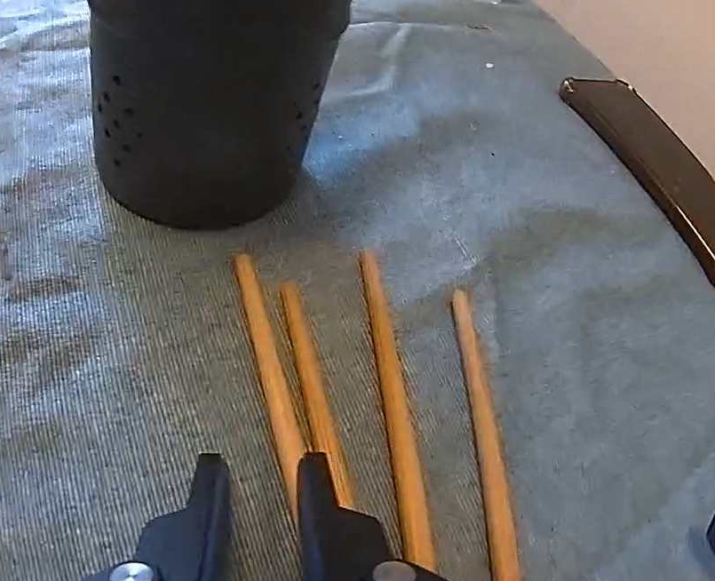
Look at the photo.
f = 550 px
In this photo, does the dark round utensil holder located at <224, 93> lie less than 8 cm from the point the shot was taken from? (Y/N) N
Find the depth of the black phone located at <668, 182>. Maybe 27.6 cm.
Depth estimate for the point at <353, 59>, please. Roughly 26.1 cm.
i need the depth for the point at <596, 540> The camera is 14.6 cm from the point at <596, 540>.
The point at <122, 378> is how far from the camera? 13.4 cm.
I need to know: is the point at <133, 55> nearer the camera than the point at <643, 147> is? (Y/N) Y
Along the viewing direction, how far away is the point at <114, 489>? Roughly 11.7 cm.
